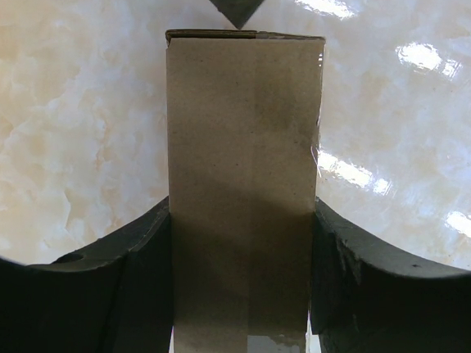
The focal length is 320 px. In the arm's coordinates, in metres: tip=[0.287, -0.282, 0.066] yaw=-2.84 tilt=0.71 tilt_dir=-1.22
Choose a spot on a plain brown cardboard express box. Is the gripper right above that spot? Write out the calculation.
Plain brown cardboard express box: at (245, 88)
Going straight down, the gripper lands at: (241, 198)
Gap right in the picture ~ 0.003 m
Gap up in the picture ~ 0.047 m
Picture right, in the arm's axes = (cos(yaw), sin(yaw)) = (cos(-2.84), sin(-2.84)) = (-0.955, -0.297)
Picture up, in the arm's axes = (-sin(yaw), cos(yaw)) = (0.297, -0.955)
Move = gap right * picture right + gap up * picture up = 0.003 * (-0.955, -0.297) + 0.047 * (0.297, -0.955) = (0.011, -0.046) m
Target = tip + move = (0.287, -0.282) + (0.011, -0.046) = (0.298, -0.328) m
Distance to move = sqrt(0.011**2 + (-0.046)**2) = 0.047 m
Lined up (within 0.02 m)? 0.047 >= 0.02, so no
